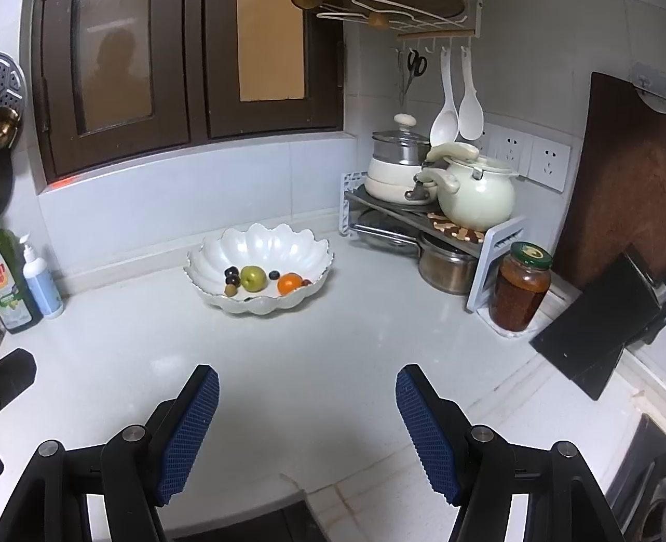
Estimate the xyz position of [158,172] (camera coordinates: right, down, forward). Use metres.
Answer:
(-0.363, -0.212, 0.578)

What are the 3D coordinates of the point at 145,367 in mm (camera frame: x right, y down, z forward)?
(-289, 149, 418)

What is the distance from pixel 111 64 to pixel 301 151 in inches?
20.04

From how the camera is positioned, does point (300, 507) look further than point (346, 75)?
No

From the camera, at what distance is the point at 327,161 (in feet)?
2.52

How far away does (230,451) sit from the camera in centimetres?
32.0

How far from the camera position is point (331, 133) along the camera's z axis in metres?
0.78

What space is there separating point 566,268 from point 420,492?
0.47 meters

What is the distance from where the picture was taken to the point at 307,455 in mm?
325

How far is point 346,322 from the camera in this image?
54.0 centimetres

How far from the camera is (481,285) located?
0.52 m

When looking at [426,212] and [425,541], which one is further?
[426,212]

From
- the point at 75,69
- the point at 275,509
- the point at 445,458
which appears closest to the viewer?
the point at 445,458

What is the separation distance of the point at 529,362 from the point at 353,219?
537mm

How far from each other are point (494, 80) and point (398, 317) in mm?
535

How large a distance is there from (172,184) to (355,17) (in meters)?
0.52

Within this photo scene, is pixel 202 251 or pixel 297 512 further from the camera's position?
pixel 202 251

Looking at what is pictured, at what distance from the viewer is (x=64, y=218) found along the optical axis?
19.70 inches

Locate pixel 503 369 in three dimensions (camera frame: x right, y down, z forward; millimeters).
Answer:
(277, 155, 445)

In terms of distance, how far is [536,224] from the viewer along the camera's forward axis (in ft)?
1.83

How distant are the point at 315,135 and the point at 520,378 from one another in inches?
27.36

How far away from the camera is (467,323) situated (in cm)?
54.4

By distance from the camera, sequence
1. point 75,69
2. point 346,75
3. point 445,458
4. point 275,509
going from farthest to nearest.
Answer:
1. point 346,75
2. point 75,69
3. point 275,509
4. point 445,458
